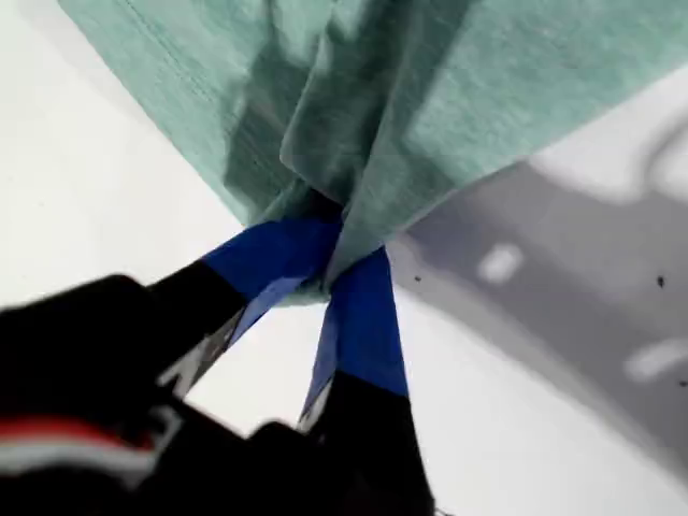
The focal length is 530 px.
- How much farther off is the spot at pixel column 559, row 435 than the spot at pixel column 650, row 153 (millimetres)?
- 36 mm
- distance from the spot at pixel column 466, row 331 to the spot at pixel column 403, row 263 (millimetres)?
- 21 mm
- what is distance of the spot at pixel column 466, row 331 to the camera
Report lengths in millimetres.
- 119 mm
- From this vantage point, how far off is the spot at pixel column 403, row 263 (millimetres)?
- 119 mm
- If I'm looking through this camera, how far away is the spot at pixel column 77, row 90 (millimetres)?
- 139 mm
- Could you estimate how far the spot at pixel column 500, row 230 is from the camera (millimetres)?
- 103 mm
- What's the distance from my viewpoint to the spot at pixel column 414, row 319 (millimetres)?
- 125 mm
